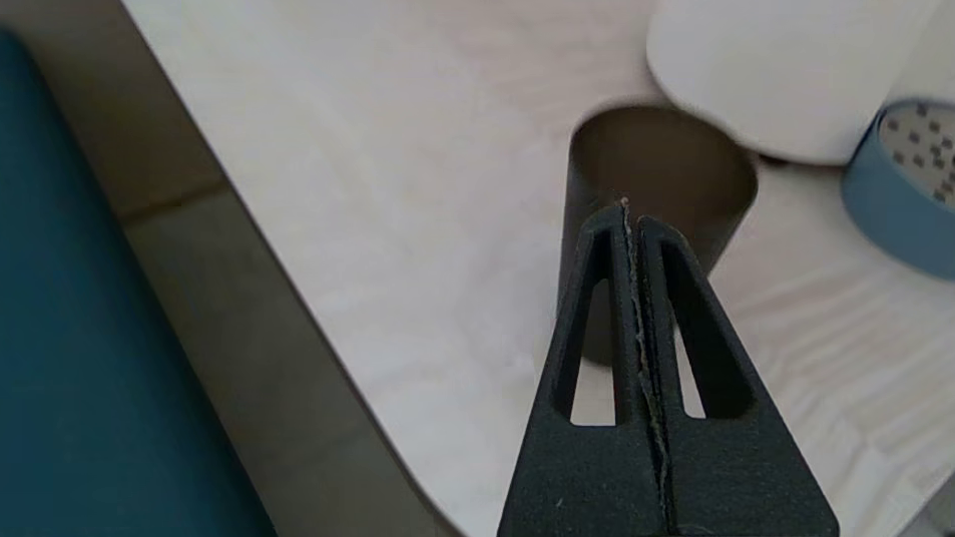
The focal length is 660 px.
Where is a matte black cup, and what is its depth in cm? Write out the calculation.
Position in the image: (657, 159)
Endpoints: (565, 200), (745, 211)
Span in the image = sqrt((745 - 565)**2 + (211 - 200)**2) = 180 px
Actual span ~ 7.7 cm
Distance from the camera = focal length * actual span / span in the image = 660 * 7.7 / 180 = 28.2 cm
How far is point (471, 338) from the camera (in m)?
0.335
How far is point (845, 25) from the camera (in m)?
0.375
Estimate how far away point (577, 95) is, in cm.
49.4
